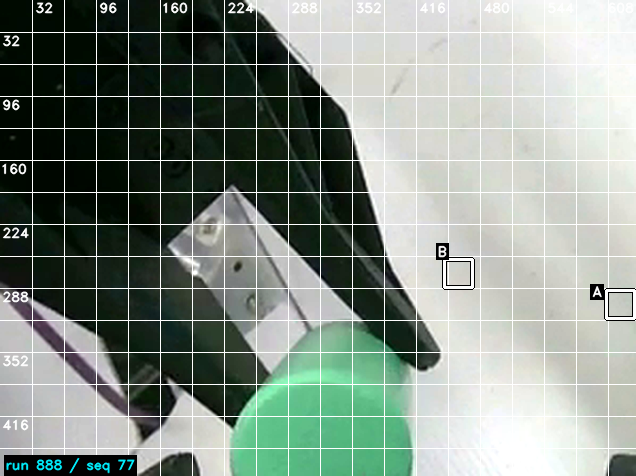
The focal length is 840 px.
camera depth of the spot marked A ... 363 mm
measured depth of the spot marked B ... 417 mm
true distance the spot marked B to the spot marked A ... 85 mm
